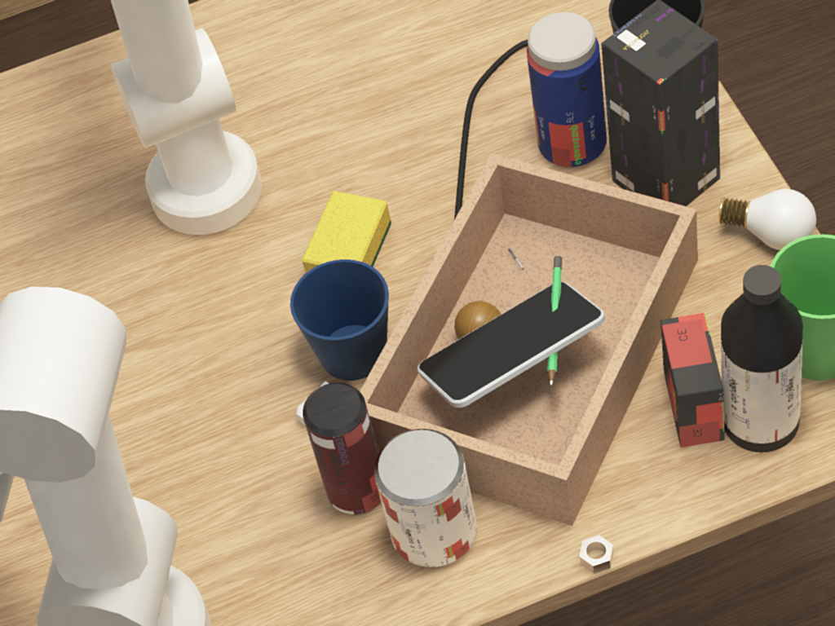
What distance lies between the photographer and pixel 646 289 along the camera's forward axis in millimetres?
1862

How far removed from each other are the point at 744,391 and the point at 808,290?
151 mm

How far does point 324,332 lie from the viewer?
1.954 m

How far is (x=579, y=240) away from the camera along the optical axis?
199.3 cm

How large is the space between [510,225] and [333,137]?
214mm

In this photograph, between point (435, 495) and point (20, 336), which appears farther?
point (435, 495)

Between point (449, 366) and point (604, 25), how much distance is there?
47.0 cm

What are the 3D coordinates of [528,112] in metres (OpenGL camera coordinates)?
(0.109, 0.197, -2.097)

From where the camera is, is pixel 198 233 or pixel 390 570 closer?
pixel 390 570

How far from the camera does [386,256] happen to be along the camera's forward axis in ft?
6.609

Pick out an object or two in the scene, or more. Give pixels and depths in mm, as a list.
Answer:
- cup [343, 312]: 1955 mm
- jar [567, 89]: 1953 mm

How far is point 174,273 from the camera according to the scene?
2.034 m

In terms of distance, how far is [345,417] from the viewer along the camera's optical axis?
5.747 feet

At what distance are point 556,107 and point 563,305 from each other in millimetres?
204

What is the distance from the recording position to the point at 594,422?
1.789 m

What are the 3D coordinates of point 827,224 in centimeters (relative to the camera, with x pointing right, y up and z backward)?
(56.5, 12.2, -295.7)

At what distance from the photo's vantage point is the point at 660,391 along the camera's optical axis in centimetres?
188.8

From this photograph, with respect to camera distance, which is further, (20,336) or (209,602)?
(209,602)
